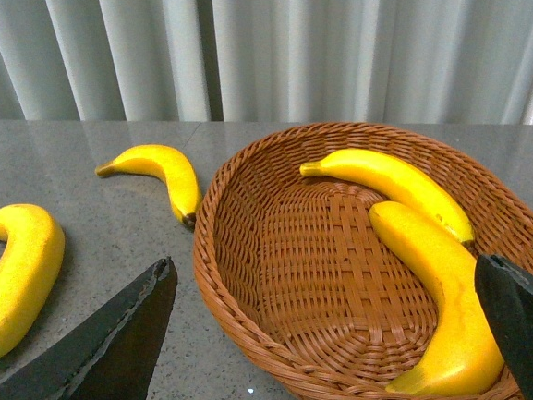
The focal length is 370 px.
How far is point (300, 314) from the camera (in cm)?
26.9
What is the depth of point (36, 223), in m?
0.32
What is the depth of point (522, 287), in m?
0.08
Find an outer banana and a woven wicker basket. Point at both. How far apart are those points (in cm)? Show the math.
Outer banana: at (387, 174), depth ≈ 38.0 cm
Woven wicker basket: at (300, 284), depth ≈ 29.3 cm
Difference across the image ≈ 13.0 cm
Depth difference = 38.0 − 29.3 = 8.7 cm
Total distance = √(difference across the image² + depth difference²) = √(13.0² + 8.7²) = 15.6 cm
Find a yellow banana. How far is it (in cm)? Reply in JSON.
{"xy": [23, 275], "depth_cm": 27.1}
